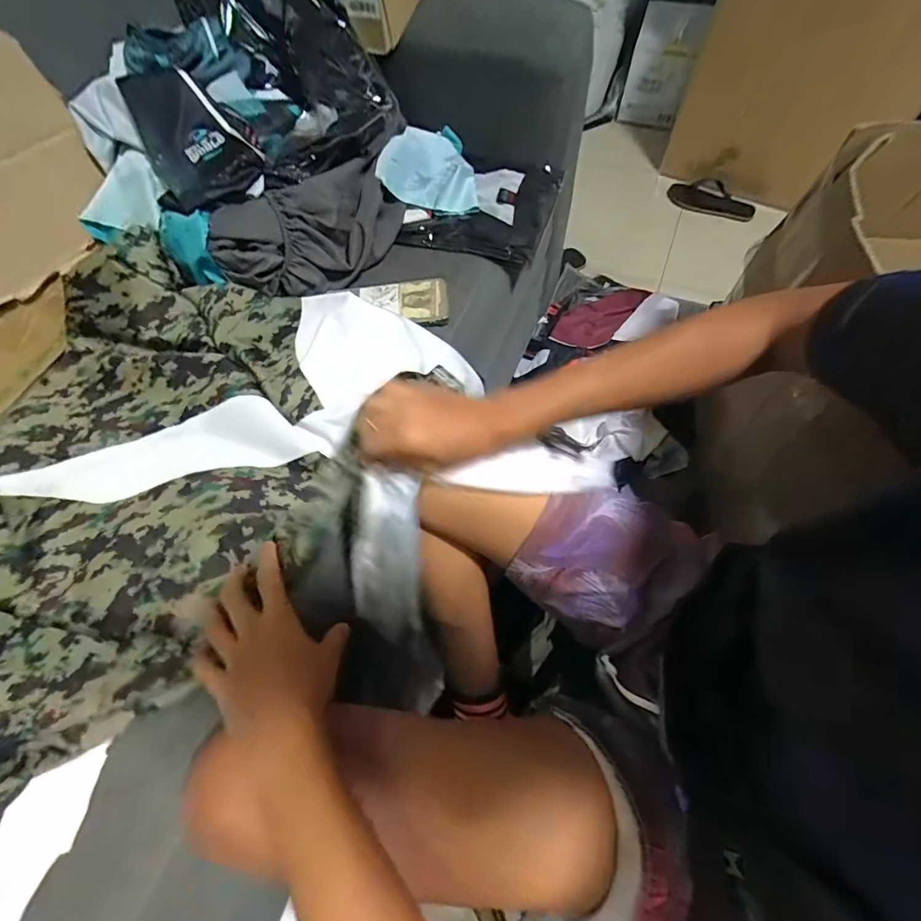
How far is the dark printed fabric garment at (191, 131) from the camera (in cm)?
53.0
